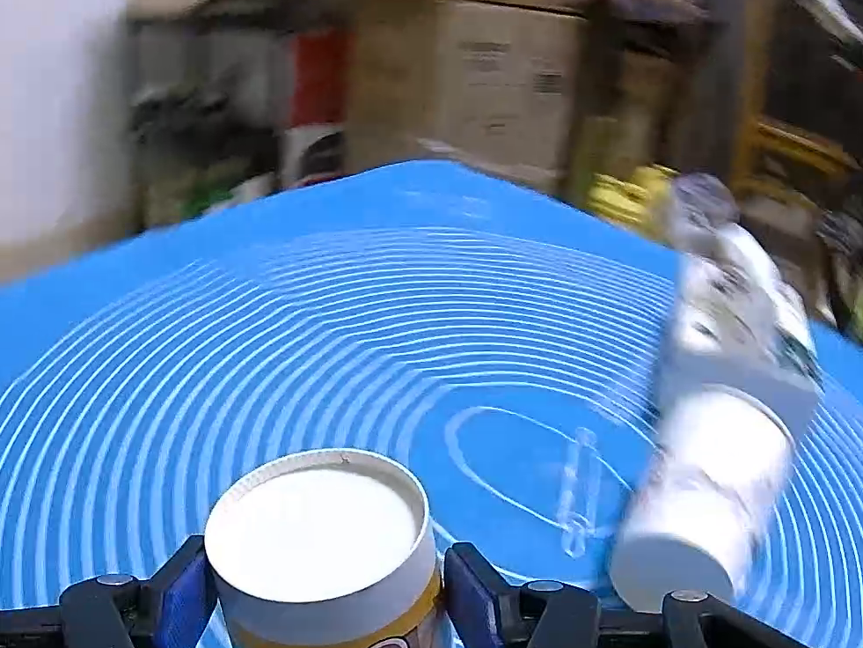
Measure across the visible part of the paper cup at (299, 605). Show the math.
True size: about 4.4 cm
Edges: (224, 620), (440, 580)
Size in pixels = sqrt((440 - 224)^2 + (620 - 580)^2) = 220 px
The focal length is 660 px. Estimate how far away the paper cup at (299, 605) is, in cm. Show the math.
Depth = focal length * true size / size in pixels = 660 * 4.4 / 220 = 13.2 cm
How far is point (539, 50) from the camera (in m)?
1.05
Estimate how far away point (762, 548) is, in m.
0.26
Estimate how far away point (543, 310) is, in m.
0.42
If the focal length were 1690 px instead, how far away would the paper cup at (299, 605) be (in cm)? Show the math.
Depth = focal length * true size / size in pixels = 1690 * 4.4 / 220 = 33.8 cm
